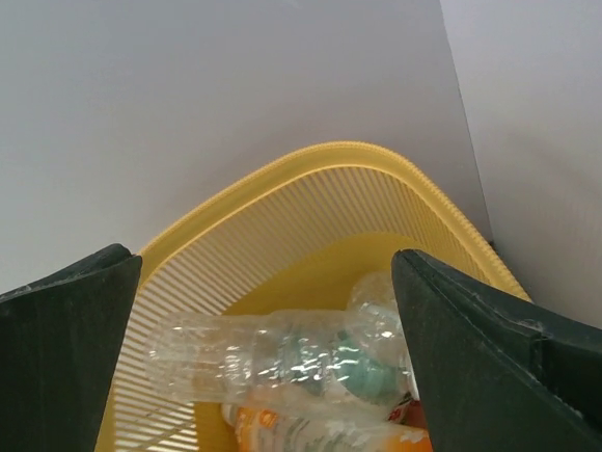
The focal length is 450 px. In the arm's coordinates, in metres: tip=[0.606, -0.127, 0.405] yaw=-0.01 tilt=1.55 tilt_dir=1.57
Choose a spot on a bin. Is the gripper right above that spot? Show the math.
Bin: at (272, 248)
Where the gripper would land: (388, 389)
Offset right in the image: about -0.075 m
Offset up in the image: about 0.117 m
Image right, in the arm's axes = (cos(yaw), sin(yaw)) = (cos(-0.01), sin(-0.01)) = (1.000, -0.010)
Image up, in the arm's axes = (-sin(yaw), cos(yaw)) = (0.010, 1.000)
Move = offset right * image right + offset up * image up = -0.075 * (1.000, -0.010) + 0.117 * (0.010, 1.000) = (-0.074, 0.118) m
Goal = tip + move = (0.606, -0.127) + (-0.074, 0.118) = (0.532, -0.009) m
Length of the move = sqrt((-0.074)^2 + 0.118^2) = 0.139 m
Lined up (within 0.02 m)? 0.139 >= 0.02, so no
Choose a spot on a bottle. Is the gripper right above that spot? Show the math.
Bottle: at (281, 361)
Where the gripper would land: (388, 389)
Offset right in the image: about -0.061 m
Offset up in the image: about 0.020 m
Image right, in the arm's axes = (cos(yaw), sin(yaw)) = (cos(-0.01), sin(-0.01)) = (1.000, -0.010)
Image up, in the arm's axes = (-sin(yaw), cos(yaw)) = (0.010, 1.000)
Move = offset right * image right + offset up * image up = -0.061 * (1.000, -0.010) + 0.020 * (0.010, 1.000) = (-0.061, 0.021) m
Goal = tip + move = (0.606, -0.127) + (-0.061, 0.021) = (0.545, -0.106) m
Length of the move = sqrt((-0.061)^2 + 0.021^2) = 0.065 m
Lined up (within 0.02 m)? 0.065 >= 0.02, so no
